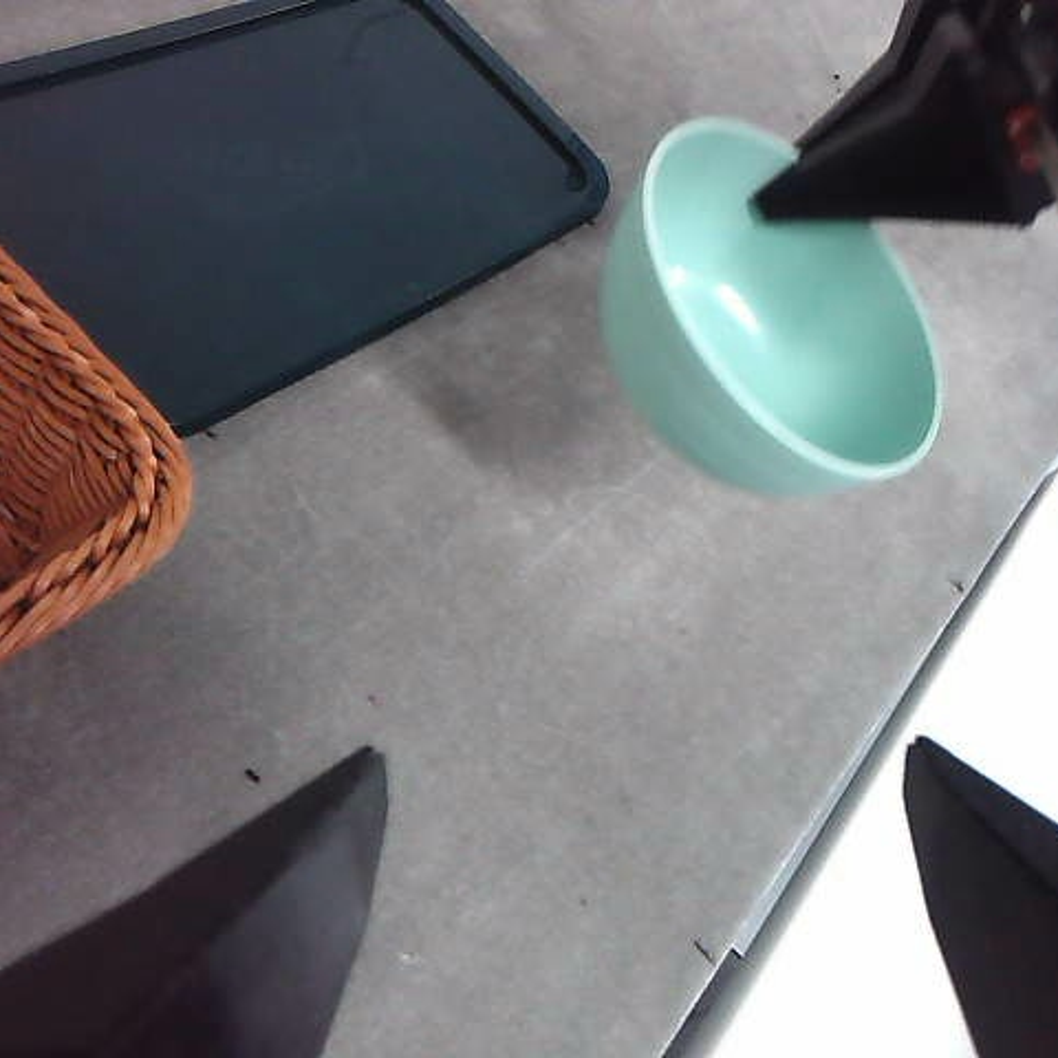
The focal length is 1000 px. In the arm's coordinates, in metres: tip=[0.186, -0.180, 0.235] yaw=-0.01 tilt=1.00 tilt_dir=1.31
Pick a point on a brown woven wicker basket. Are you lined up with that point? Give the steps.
Brown woven wicker basket: at (40, 486)
Going straight down, the gripper lands at: (389, 1024)
Gap right in the picture ~ -0.124 m
Gap up in the picture ~ 0.132 m
Picture right, in the arm's axes = (cos(yaw), sin(yaw)) = (cos(-0.01), sin(-0.01)) = (1.000, -0.010)
Picture up, in the arm's axes = (-sin(yaw), cos(yaw)) = (0.010, 1.000)
Move = gap right * picture right + gap up * picture up = -0.124 * (1.000, -0.010) + 0.132 * (0.010, 1.000) = (-0.123, 0.133) m
Target = tip + move = (0.186, -0.180) + (-0.123, 0.133) = (0.063, -0.047) m
Distance to move = sqrt((-0.123)**2 + 0.133**2) = 0.181 m
Lined up (within 0.02 m)? 0.181 >= 0.02, so no
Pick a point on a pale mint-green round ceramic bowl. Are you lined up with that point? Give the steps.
Pale mint-green round ceramic bowl: at (774, 309)
Going straight down, the gripper lands at: (389, 1024)
Gap right in the picture ~ 0.094 m
Gap up in the picture ~ 0.228 m
Picture right, in the arm's axes = (cos(yaw), sin(yaw)) = (cos(-0.01), sin(-0.01)) = (1.000, -0.010)
Picture up, in the arm's axes = (-sin(yaw), cos(yaw)) = (0.010, 1.000)
Move = gap right * picture right + gap up * picture up = 0.094 * (1.000, -0.010) + 0.228 * (0.010, 1.000) = (0.096, 0.227) m
Target = tip + move = (0.186, -0.180) + (0.096, 0.227) = (0.282, 0.047) m
Distance to move = sqrt(0.096**2 + 0.227**2) = 0.246 m
Lined up (within 0.02 m)? 0.246 >= 0.02, so no
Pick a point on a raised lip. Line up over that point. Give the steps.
Raised lip: at (587, 186)
Going straight down, the gripper lands at: (389, 1024)
Gap right in the picture ~ 0.041 m
Gap up in the picture ~ 0.365 m
Picture right, in the arm's axes = (cos(yaw), sin(yaw)) = (cos(-0.01), sin(-0.01)) = (1.000, -0.010)
Picture up, in the arm's axes = (-sin(yaw), cos(yaw)) = (0.010, 1.000)
Move = gap right * picture right + gap up * picture up = 0.041 * (1.000, -0.010) + 0.365 * (0.010, 1.000) = (0.045, 0.365) m
Target = tip + move = (0.186, -0.180) + (0.045, 0.365) = (0.231, 0.185) m
Distance to move = sqrt(0.045**2 + 0.365**2) = 0.368 m
Lined up to begin with (within 0.02 m)? 0.368 >= 0.02, so no
